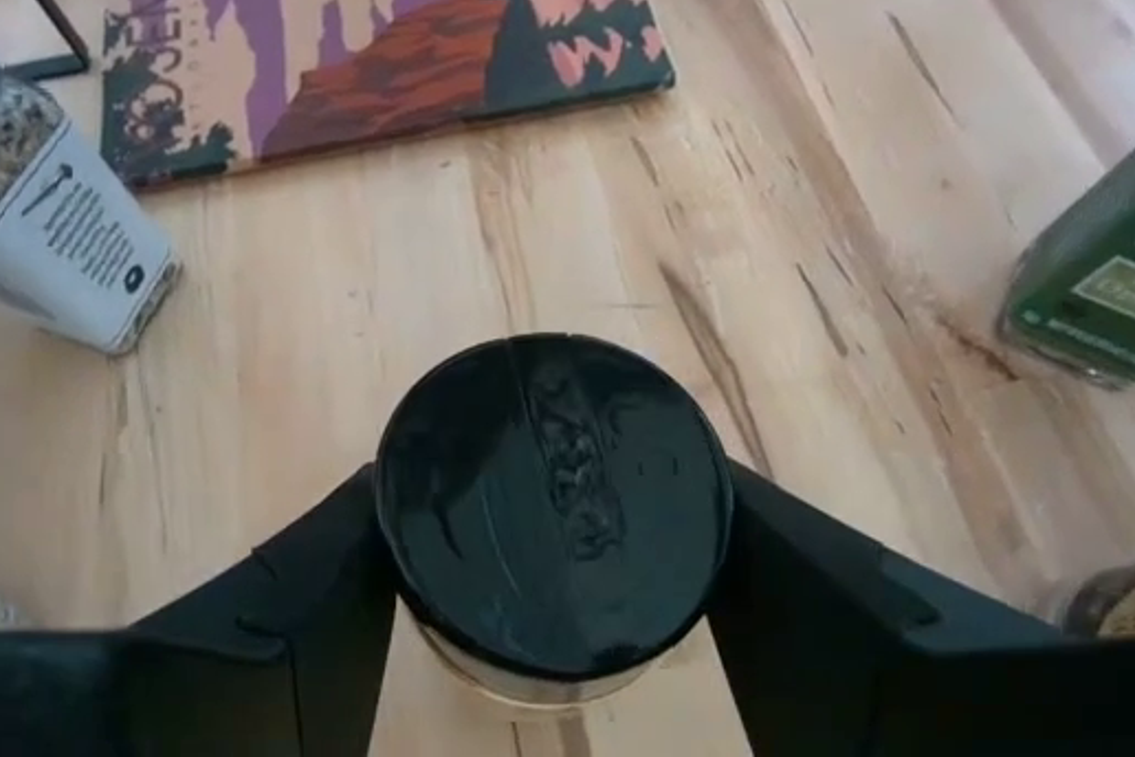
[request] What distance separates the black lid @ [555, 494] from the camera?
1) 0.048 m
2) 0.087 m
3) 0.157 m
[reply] 2)
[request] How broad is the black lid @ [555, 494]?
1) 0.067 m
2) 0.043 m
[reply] 2)
